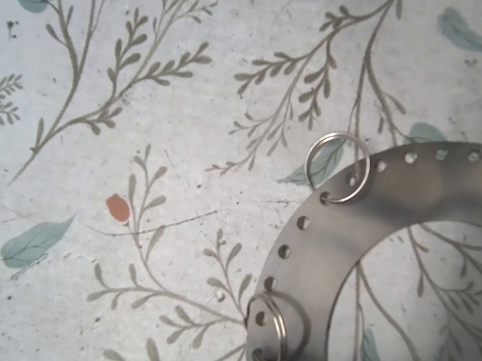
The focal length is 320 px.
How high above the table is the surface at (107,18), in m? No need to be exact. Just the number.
0.00
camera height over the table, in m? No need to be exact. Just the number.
0.12
